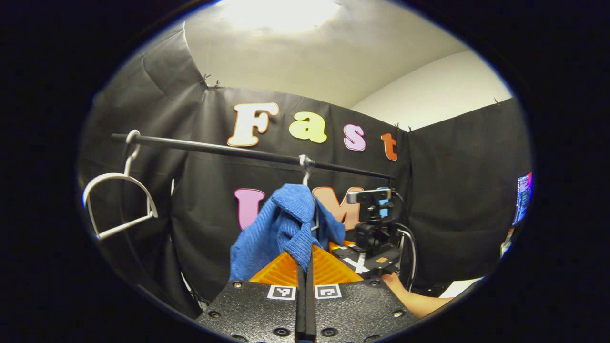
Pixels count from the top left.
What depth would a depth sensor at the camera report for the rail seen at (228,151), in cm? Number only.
25.4

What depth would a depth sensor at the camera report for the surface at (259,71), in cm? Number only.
146.7

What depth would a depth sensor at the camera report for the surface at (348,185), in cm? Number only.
87.4

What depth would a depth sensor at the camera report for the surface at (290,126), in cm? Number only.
84.6

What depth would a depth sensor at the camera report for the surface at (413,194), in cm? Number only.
100.8

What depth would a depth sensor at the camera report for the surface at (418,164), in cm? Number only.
102.2

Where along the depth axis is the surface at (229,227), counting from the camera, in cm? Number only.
61.8

